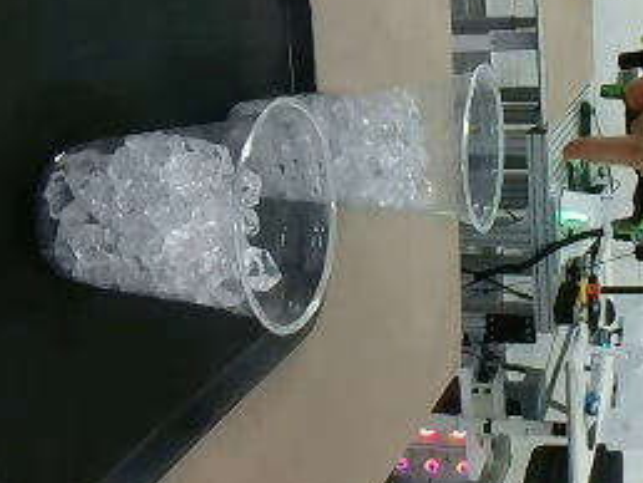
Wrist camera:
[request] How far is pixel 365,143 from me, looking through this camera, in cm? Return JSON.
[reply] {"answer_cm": 43.1}
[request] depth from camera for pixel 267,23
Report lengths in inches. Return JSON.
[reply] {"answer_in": 21.6}
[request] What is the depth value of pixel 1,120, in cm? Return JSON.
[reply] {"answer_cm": 35.1}
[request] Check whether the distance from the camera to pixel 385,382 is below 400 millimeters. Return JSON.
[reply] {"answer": false}
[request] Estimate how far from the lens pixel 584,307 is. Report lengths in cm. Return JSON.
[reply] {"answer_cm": 235.7}
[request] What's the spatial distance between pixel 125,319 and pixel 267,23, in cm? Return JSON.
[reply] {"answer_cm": 21.4}
